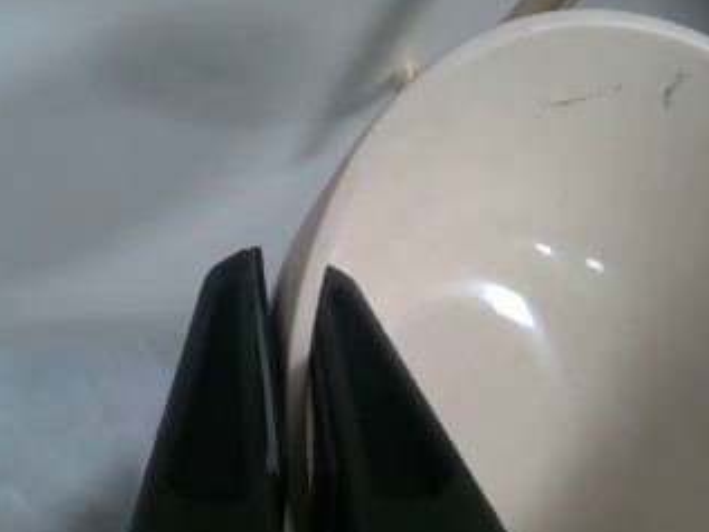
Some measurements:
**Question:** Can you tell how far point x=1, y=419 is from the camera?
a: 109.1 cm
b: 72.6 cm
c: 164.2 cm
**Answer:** b

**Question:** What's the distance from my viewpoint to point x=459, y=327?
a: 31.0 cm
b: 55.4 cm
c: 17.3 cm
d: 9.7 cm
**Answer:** c

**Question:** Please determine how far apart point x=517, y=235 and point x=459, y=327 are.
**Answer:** 2.5 cm

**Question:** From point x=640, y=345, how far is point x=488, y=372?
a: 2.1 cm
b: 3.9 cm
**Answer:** b

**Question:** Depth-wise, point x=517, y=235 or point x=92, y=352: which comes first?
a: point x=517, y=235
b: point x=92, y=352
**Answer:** a

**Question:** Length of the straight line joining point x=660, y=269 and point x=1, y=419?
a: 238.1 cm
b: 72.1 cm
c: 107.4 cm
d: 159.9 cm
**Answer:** b

